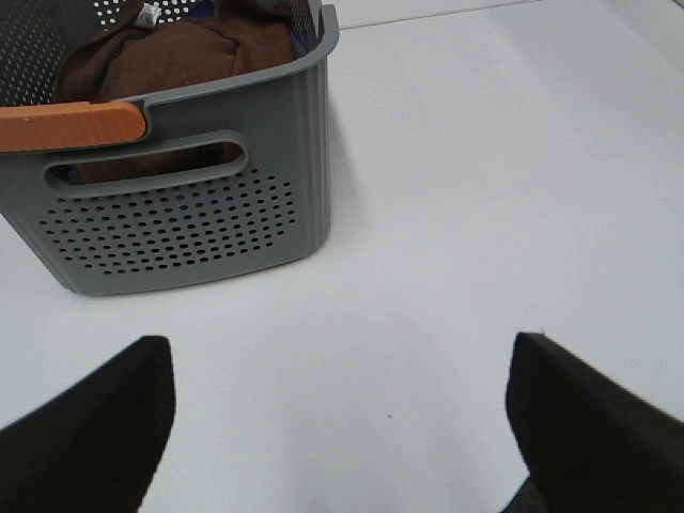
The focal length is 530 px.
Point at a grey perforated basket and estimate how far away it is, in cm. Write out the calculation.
Pixel: (248, 214)
Opposite edges: (43, 261), (326, 114)
Span in pixels = √((326 - 43)² + (261 - 114)²) = 319 px
Real span ≈ 23.3 cm
Depth = focal length · real span / span in pixels = 530 · 23.3 / 319 = 38.7 cm
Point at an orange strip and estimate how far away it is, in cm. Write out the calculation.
Pixel: (79, 123)
Opposite edges: (70, 102), (73, 146)
Span in pixels = √((73 - 70)² + (146 - 102)²) = 44 px
Real span ≈ 2.4 cm
Depth = focal length · real span / span in pixels = 530 · 2.4 / 44 = 28.9 cm
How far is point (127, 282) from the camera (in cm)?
41.4
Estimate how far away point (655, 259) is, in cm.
44.8
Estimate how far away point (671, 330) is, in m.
0.40
